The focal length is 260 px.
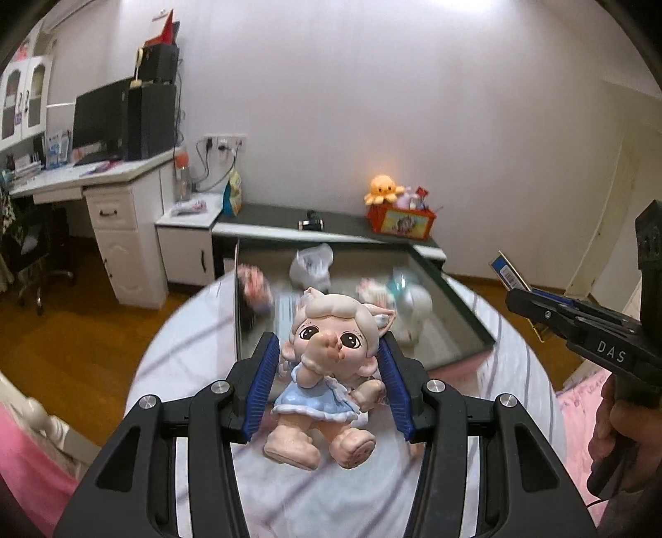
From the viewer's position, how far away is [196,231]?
3.402ft

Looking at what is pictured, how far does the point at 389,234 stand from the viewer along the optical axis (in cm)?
129.9

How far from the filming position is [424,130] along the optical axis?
3.889ft

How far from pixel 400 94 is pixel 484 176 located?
764 millimetres

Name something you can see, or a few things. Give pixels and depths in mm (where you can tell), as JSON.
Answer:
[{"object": "low dark-topped cabinet", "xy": [269, 219], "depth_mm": 1228}, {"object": "white plastic bag", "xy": [313, 267], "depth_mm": 340}, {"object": "white desk", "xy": [83, 178]}, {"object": "orange toy box", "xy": [401, 222], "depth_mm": 1267}, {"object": "pink-skinned doll figurine", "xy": [331, 373]}]

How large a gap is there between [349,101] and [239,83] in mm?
576

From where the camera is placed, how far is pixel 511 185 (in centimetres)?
136.5

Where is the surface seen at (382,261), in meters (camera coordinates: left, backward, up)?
(-0.095, -0.413, 0.017)

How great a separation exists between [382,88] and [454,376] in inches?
53.07

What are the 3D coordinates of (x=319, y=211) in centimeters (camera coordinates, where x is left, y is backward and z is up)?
(3.1, -140.0, 33.9)

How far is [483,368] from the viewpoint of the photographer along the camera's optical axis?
0.905 ft

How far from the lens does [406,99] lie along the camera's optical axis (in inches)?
42.62

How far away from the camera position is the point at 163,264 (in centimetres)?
112.8

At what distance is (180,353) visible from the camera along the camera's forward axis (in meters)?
0.232

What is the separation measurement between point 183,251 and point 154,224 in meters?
0.205

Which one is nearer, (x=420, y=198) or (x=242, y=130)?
(x=242, y=130)

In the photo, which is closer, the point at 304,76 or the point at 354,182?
the point at 304,76
